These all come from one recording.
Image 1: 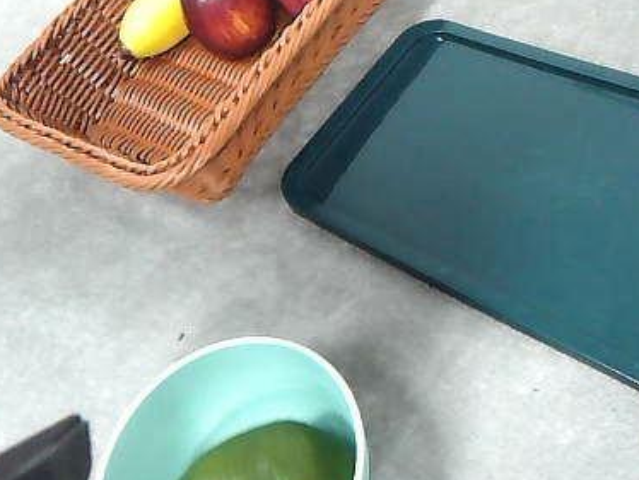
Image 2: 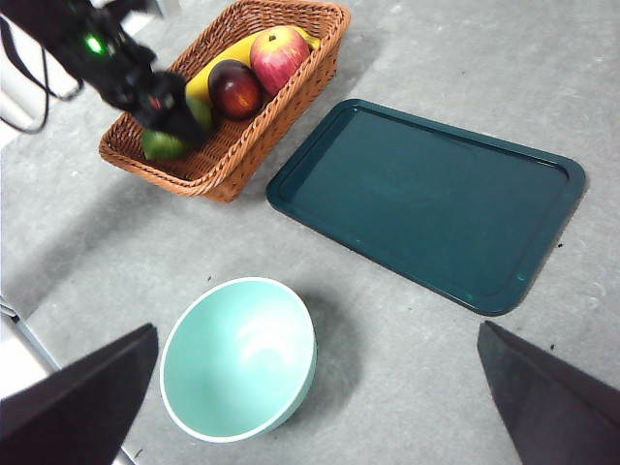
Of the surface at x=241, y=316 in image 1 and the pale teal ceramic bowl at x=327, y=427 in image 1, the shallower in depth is the pale teal ceramic bowl at x=327, y=427 in image 1.
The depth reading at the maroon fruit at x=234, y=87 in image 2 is 19.3 inches.
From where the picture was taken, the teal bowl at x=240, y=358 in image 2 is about 14.7 inches away.
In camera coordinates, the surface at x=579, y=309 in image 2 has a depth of 12.6 inches.
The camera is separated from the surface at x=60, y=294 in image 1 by 19.2 inches.
